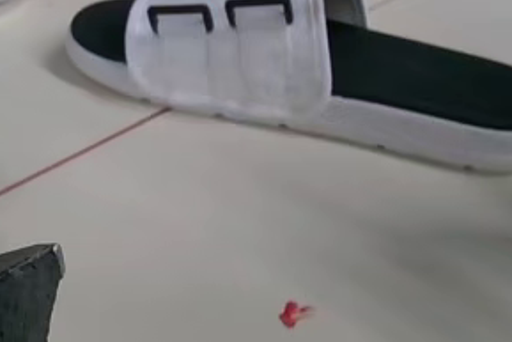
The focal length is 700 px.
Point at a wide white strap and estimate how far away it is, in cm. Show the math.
Position in the image: (218, 45)
Edge pixels: (128, 60), (326, 41)
Span in pixels = sqrt((326 - 128)^2 + (60 - 41)^2) = 199 px
Physical span: about 10.1 cm
Depth = focal length * physical span / span in pixels = 700 * 10.1 / 199 = 35.5 cm
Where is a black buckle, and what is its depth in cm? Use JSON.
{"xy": [254, 0], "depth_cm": 32.4}
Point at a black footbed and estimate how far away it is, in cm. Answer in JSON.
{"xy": [470, 80], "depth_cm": 35.7}
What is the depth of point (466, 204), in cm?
31.8
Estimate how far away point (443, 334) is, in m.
0.252
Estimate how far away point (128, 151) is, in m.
0.327
